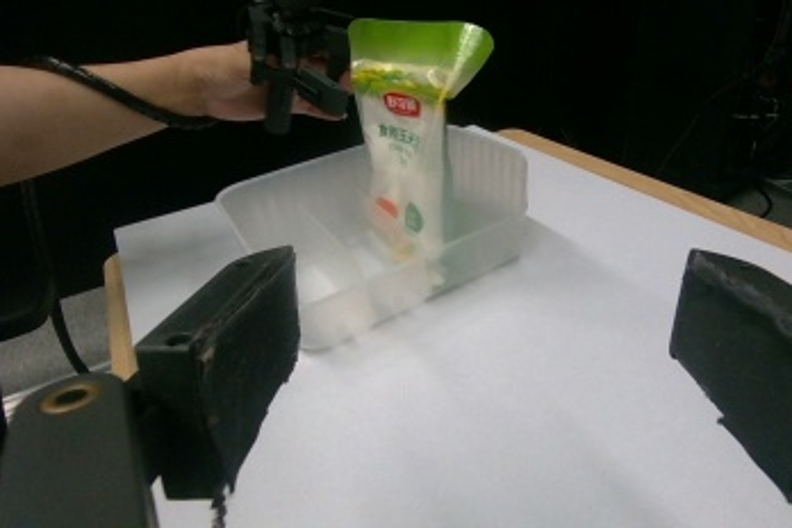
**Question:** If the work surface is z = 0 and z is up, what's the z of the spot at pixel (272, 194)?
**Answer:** 7.4 cm

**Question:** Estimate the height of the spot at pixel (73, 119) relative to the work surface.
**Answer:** 15.4 cm

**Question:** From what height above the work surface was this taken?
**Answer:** 25.0 cm

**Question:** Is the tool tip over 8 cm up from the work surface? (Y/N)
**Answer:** Y

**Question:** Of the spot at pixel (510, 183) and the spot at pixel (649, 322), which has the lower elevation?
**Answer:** The spot at pixel (649, 322)

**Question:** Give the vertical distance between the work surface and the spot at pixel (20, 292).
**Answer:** 3.5 cm

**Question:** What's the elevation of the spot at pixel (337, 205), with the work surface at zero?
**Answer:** 4.5 cm

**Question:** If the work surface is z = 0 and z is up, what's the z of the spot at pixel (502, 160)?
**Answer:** 8.1 cm

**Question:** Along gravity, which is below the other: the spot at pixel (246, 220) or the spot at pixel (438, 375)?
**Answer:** The spot at pixel (438, 375)

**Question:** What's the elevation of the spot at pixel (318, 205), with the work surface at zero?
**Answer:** 5.1 cm

